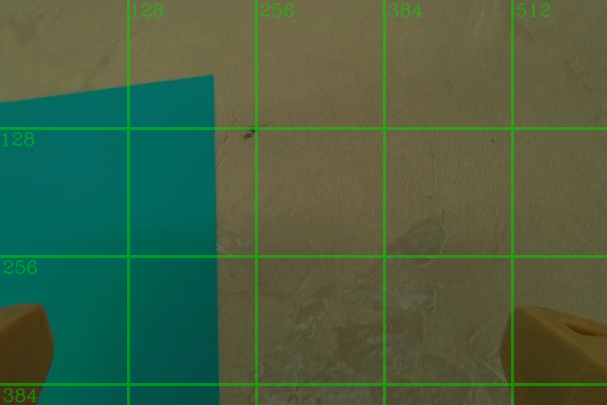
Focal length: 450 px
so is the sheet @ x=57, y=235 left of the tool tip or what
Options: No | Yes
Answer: Yes
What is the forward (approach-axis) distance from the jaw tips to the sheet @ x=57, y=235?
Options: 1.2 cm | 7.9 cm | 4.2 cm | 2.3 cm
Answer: 7.9 cm
